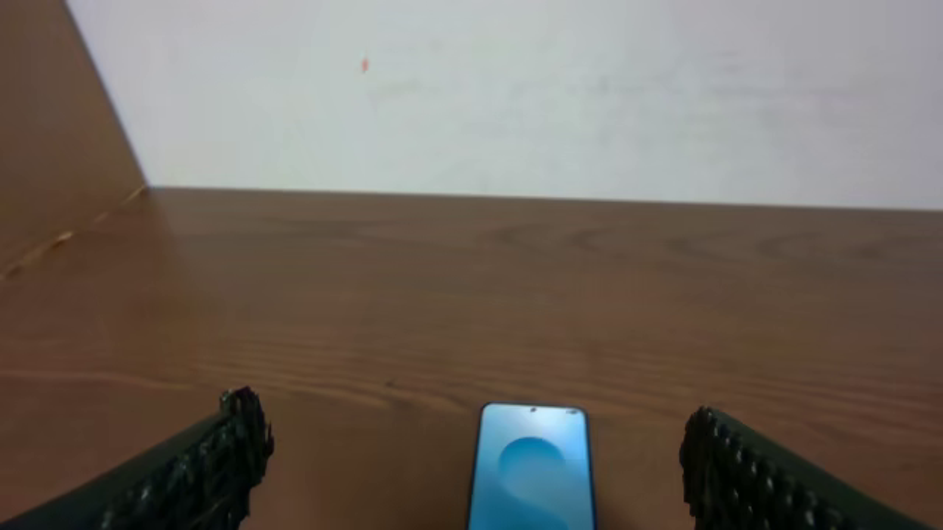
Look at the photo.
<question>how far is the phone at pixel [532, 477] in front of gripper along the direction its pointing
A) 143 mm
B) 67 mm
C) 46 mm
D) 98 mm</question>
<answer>A</answer>
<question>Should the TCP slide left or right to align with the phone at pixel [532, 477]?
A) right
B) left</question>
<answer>A</answer>
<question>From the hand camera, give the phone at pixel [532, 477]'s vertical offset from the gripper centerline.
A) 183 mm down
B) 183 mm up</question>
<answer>A</answer>
